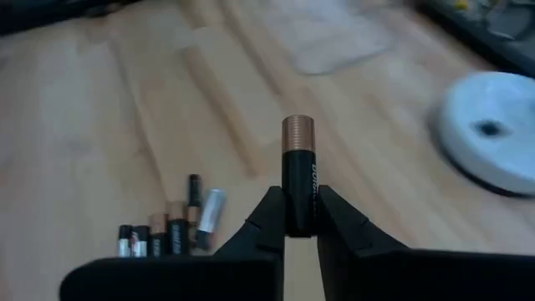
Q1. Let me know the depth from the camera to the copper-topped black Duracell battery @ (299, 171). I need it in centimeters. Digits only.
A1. 9.9

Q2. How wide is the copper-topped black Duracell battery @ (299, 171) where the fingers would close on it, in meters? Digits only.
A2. 0.013

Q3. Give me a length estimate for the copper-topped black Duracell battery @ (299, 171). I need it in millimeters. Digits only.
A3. 46

